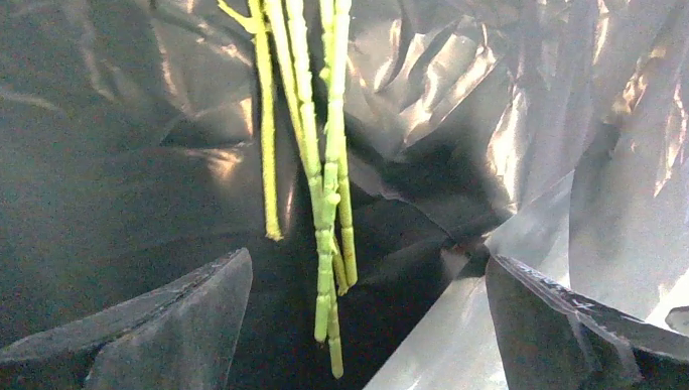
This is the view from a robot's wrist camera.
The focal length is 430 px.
Question: Going by depth from the camera, is the point at (38, 289) the nearer one relative to the point at (621, 98)? Write 1 for yes and 0 for no.
Answer: 1

Question: Going by depth from the camera, is the point at (152, 347) the nearer one relative to the point at (114, 51)? Write 1 for yes and 0 for no.
Answer: 1

Question: How far does the camera sit from the point at (82, 183) in cm?
Answer: approx. 15.1 centimeters

Question: Q: distance between the point at (621, 98) and the point at (152, 347) in cm?
Answer: approx. 24.9 centimeters

